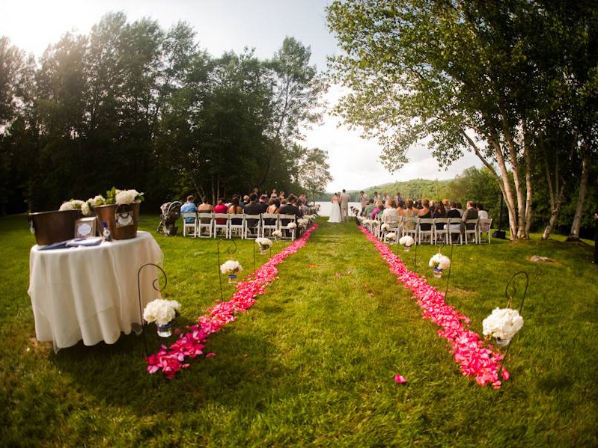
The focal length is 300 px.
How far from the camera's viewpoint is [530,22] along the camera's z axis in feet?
27.7

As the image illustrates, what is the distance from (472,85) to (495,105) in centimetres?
99

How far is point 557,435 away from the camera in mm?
2187

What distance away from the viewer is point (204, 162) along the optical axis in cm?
2237

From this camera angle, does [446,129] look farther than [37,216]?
Yes

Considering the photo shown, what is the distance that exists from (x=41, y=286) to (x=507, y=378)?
15.3 feet

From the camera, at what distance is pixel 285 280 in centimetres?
600

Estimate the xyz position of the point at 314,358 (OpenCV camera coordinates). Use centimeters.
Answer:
(17, 144, 316)

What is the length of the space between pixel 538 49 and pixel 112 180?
2530 centimetres

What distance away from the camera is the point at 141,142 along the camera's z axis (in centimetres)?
2367

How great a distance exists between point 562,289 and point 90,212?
7.99 m

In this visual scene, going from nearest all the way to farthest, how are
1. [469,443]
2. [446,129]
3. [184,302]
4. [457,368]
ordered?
1. [469,443]
2. [457,368]
3. [184,302]
4. [446,129]

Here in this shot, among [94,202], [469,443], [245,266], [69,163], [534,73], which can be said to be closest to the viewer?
[469,443]

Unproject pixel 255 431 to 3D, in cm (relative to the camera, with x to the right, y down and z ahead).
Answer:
(-32, 156, 223)

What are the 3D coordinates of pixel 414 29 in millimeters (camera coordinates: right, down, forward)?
(3628, -6122, 9234)

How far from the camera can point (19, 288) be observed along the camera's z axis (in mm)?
5415

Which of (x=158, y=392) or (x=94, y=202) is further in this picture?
(x=94, y=202)

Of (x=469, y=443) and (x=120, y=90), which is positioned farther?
(x=120, y=90)

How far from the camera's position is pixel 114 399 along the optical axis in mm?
2583

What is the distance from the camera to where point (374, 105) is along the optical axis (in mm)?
12026

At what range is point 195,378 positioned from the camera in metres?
2.81

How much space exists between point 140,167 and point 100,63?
7.79 meters

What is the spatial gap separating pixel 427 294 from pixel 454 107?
7636 mm
